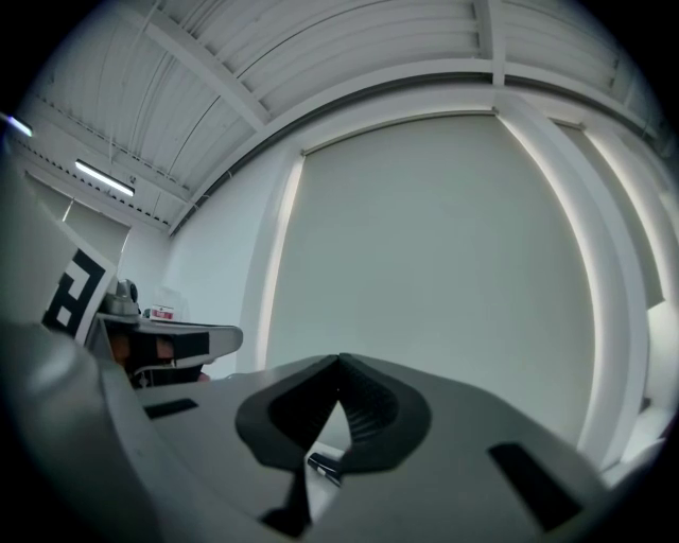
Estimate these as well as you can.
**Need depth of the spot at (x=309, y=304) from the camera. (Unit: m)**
About 0.689 meters.

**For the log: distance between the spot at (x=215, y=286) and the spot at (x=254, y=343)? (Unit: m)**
About 0.443 meters.

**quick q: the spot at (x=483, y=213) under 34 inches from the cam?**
Yes.

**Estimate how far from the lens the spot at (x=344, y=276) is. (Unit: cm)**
About 66.0 centimeters.

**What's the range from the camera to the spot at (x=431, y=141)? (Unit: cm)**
About 67.9 centimeters.

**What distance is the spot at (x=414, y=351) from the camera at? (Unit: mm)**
About 470 millimeters.

